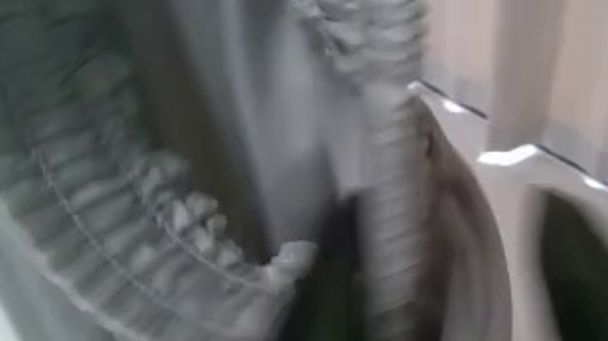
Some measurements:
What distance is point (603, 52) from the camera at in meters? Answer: ~1.22m.
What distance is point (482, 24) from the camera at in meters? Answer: ~1.45m.
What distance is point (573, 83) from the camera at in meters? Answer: ~1.32m.
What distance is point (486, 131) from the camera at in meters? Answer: ~1.49m.
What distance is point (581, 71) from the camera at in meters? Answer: ~1.29m.
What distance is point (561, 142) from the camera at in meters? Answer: ~1.44m.
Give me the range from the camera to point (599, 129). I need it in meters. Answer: ~1.32m.
